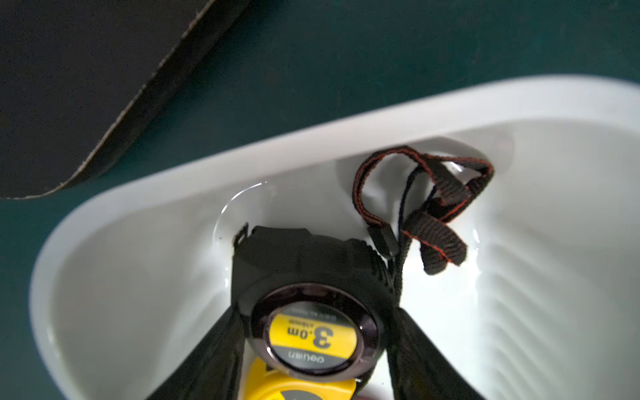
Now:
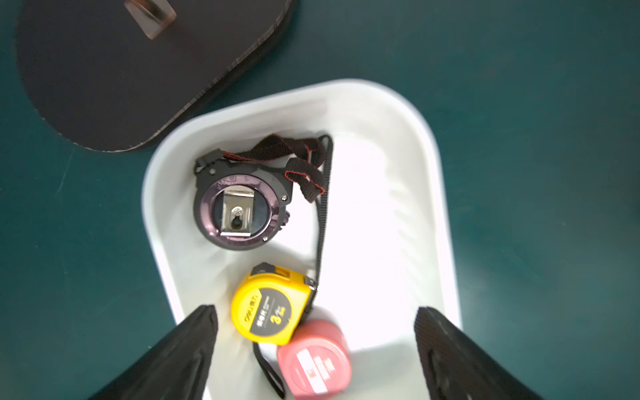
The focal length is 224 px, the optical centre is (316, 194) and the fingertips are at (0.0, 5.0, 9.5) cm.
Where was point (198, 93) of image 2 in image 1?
[138, 91]
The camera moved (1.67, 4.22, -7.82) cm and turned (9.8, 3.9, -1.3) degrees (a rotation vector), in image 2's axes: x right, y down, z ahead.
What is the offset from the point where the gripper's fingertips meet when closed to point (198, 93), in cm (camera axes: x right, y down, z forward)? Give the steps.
Same point in image 1: (138, 91)
Lens distortion: small
Corrected for the turn = (138, 91) rotated by (-9.8, -3.9, 1.3) degrees = (126, 126)
Disparity in x = 126 - 198 = -72 px
Pixels from centre = 126 - 316 = -190 px
Depth = (focal length × move right - pixels from centre × move ahead) / disparity = (224 × 1.67 - (-190) × (-7.82)) / (-72) = (374.08 - 1485.8) / (-72) = -1111.72 / (-72) = 15.4 cm
Right of the camera ≈ -8.1 cm
Down from the camera ≈ -6.5 cm
Offset = (right, down, depth) - fingertips = (-8.1, -6.5, 15.4) - (0.0, 5.0, 9.5) = (-8.1, -11.5, 5.9) cm
Is that point where the fingertips would close? no
